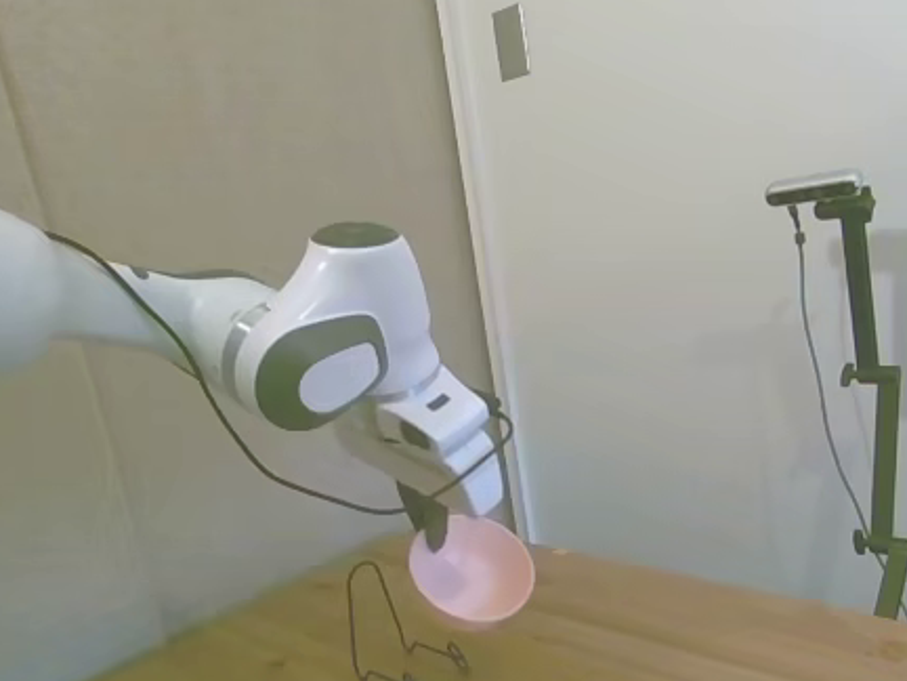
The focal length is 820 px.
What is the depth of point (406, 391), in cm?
69.6
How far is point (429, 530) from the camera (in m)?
0.829
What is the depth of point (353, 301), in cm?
62.9
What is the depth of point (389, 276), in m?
0.641
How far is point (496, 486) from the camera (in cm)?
73.6
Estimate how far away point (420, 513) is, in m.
0.821
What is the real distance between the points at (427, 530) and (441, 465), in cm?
12.6
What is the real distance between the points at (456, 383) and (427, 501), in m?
0.135
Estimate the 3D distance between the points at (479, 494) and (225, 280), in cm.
27.4
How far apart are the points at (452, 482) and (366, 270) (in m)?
0.203
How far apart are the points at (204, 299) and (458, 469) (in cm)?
24.3
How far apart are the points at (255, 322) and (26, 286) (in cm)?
17.4
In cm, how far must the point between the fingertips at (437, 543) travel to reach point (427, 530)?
3.1
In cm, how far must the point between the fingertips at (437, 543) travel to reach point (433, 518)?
5.4
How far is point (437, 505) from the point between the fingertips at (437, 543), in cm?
6.6
